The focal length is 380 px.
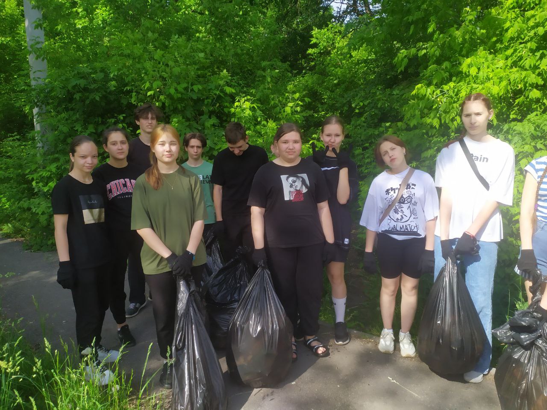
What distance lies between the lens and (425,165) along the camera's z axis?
3982 mm

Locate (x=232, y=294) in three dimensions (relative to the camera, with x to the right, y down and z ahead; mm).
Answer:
(-330, 720, 3025)

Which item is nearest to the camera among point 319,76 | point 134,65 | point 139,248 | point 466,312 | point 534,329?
point 534,329

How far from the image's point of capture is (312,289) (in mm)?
2820

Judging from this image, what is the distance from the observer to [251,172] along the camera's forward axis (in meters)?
3.41

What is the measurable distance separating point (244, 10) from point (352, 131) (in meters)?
2.90

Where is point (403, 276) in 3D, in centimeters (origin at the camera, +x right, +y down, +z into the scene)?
(96, 53, 280)

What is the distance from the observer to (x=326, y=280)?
4.44 m

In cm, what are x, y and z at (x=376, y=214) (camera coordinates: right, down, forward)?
(77, 7, 285)

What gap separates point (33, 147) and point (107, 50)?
7.04 ft

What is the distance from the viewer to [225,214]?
3.47m

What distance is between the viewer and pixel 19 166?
6512mm

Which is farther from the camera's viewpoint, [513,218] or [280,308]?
[513,218]

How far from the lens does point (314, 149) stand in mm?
3064

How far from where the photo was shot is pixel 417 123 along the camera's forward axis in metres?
4.27

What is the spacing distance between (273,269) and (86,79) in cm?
504

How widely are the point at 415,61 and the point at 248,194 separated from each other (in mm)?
4601

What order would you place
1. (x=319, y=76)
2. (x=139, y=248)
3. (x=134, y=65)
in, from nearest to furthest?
1. (x=139, y=248)
2. (x=134, y=65)
3. (x=319, y=76)

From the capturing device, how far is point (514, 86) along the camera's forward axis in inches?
132

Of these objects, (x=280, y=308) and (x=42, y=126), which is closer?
(x=280, y=308)

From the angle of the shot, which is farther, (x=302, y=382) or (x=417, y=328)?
(x=417, y=328)

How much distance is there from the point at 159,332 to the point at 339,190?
165 cm

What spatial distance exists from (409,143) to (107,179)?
3.22 metres
